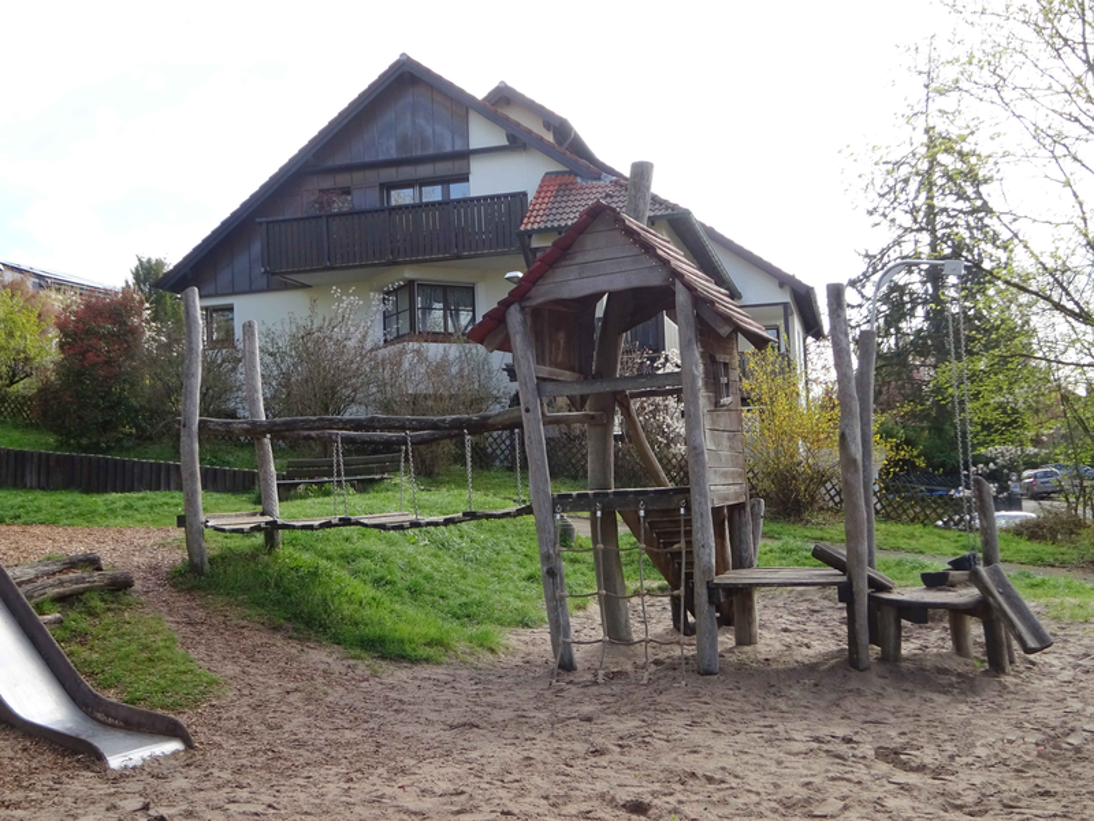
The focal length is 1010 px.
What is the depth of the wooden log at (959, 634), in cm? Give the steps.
Edge pixels: (957, 612), (963, 658)
True size ≈ 35.9 cm
Size in pixels = √((963 − 957)² + (658 − 612)²) = 46 px
Distance from the camera = focal length × true size / size in pixels = 1010 × 35.9 / 46 = 788.2 cm
